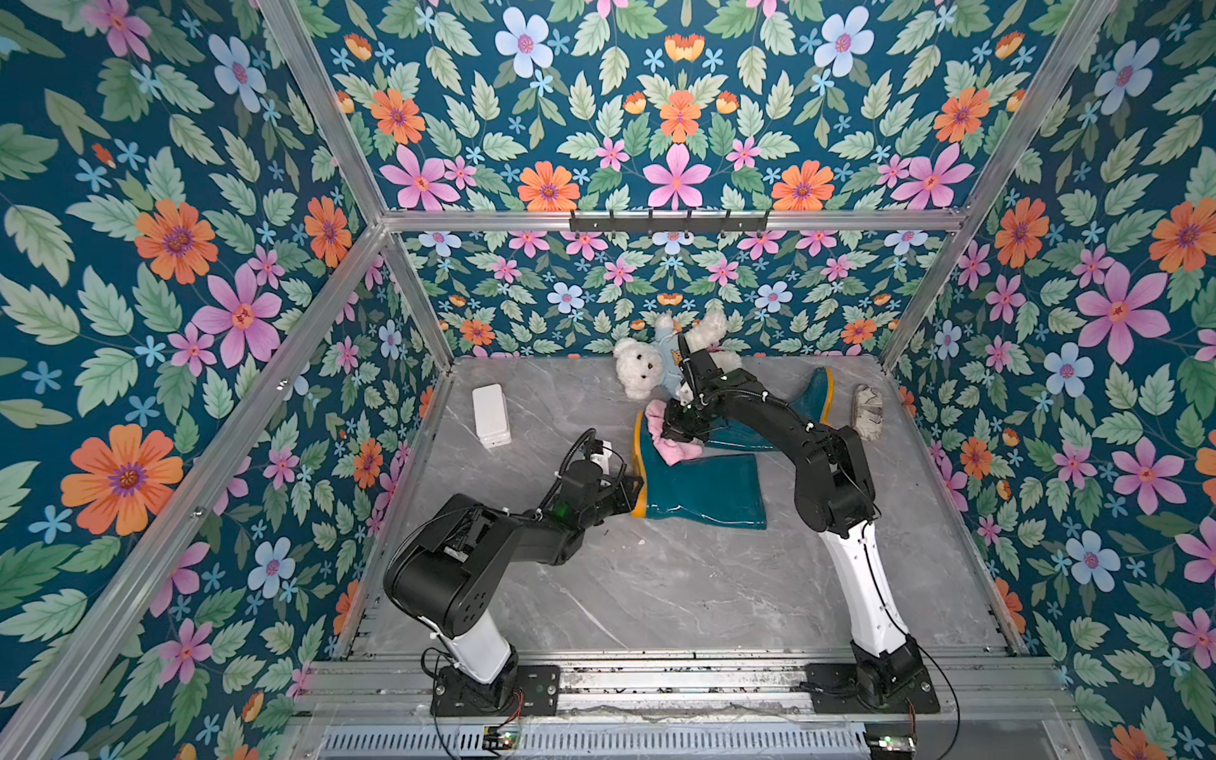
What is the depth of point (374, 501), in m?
0.970
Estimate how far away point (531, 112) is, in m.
0.806
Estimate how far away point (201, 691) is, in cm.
59.6
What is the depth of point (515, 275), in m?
1.070
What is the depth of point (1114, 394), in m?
0.681
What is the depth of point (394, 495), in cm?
103.4
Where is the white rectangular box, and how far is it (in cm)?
(490, 403), 107.5 cm
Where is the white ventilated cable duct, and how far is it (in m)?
(332, 743), 0.713 m
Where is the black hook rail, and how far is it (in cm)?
(689, 223), 93.0 cm
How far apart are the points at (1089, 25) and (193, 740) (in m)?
1.588
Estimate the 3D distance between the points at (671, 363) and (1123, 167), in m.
0.803
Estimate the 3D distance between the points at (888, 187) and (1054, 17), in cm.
30.1
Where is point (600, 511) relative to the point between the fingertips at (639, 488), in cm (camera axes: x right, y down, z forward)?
-6.6, 1.5, -13.1
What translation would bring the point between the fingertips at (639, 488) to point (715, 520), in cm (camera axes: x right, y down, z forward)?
15.2, 5.9, -2.0
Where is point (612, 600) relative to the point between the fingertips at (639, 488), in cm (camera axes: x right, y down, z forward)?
-4.9, 18.7, -9.2
